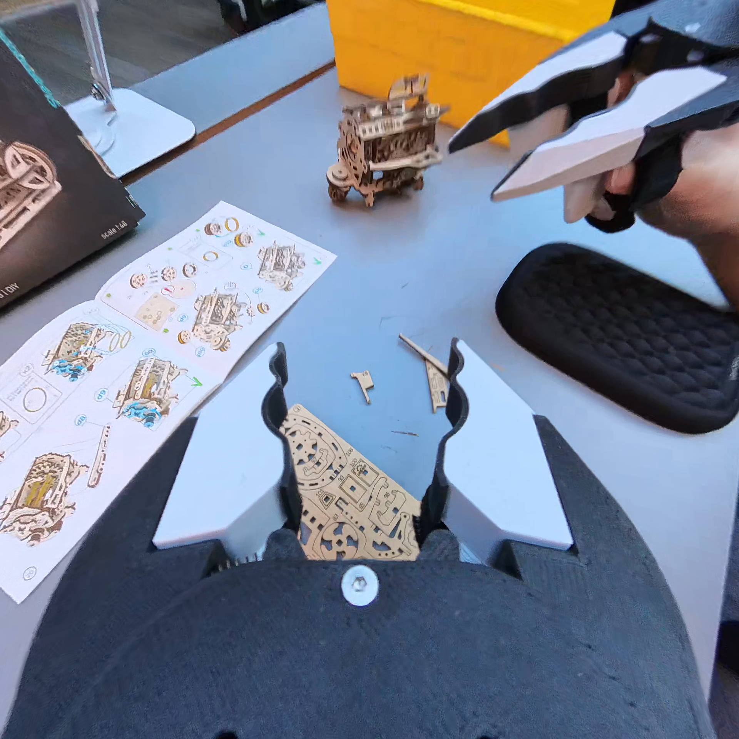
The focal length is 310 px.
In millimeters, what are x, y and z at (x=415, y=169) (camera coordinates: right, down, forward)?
(45, -194, 301)

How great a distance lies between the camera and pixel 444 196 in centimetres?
33.3

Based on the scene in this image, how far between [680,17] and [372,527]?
319 mm

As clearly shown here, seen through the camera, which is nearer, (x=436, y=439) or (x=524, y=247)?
(x=436, y=439)

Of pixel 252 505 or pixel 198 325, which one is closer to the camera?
pixel 252 505

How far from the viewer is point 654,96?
0.477 ft

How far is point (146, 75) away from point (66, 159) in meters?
2.57

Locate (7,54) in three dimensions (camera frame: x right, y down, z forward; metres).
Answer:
(-0.230, -0.200, 0.197)

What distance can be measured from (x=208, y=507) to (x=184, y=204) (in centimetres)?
35.2

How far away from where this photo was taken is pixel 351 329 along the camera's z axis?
0.26 m

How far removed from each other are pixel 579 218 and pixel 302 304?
20.2 centimetres

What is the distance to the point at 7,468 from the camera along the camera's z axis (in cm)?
19.6

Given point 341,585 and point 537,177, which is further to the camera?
point 537,177

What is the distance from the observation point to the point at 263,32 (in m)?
0.51

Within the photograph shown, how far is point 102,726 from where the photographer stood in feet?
0.12

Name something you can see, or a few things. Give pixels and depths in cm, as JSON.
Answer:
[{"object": "laser-cut wooden sheet", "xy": [351, 492], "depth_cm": 19.7}, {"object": "grey table", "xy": [400, 259], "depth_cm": 29.0}, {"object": "yellow bin", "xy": [440, 40], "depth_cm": 33.0}, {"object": "partly built wooden model", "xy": [383, 144], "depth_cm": 27.2}, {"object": "kit box", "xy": [40, 180], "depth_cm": 22.8}, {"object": "instruction sheet", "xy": [160, 340], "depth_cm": 24.2}]

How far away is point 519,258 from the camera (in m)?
0.30

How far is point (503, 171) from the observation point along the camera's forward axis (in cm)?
35.6
